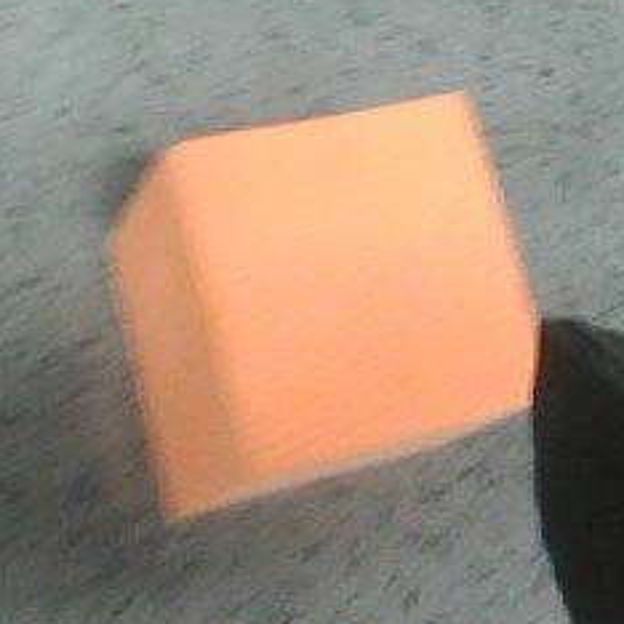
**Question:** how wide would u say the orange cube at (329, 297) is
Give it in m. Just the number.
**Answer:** 0.083

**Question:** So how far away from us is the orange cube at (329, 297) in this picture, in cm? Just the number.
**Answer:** 22.6

